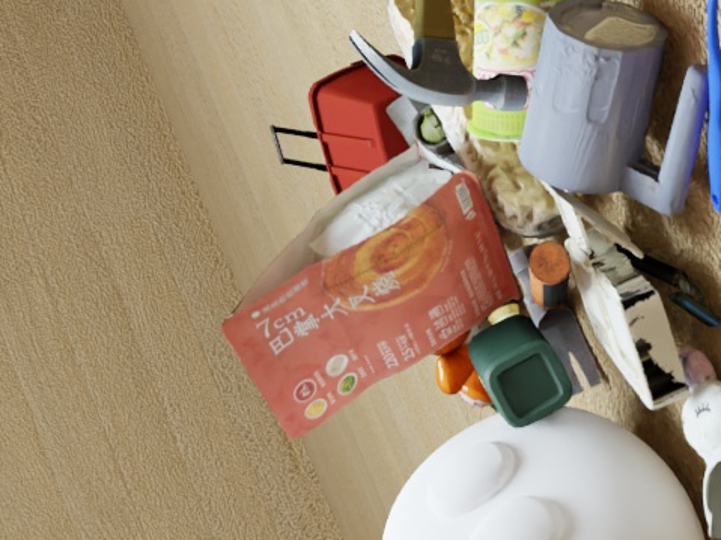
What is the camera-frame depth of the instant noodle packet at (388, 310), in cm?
108.5
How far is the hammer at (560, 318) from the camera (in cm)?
108.0
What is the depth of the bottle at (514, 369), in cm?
111.6
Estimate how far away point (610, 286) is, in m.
0.97
